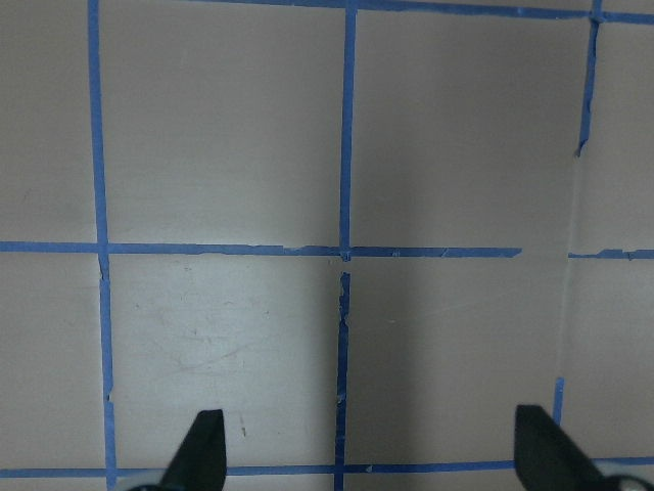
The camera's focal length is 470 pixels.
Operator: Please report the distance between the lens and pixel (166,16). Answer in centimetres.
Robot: 44.9 cm
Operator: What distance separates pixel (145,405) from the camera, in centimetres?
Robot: 49.5 cm
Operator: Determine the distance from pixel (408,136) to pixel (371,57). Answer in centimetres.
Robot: 8.5 cm
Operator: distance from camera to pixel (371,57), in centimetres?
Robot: 46.7 cm
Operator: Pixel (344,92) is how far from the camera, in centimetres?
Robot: 46.9 cm
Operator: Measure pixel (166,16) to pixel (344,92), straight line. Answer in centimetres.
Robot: 18.4 cm
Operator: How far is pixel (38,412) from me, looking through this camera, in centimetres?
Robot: 48.9 cm
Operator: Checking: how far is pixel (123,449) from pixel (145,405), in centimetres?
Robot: 5.5 cm
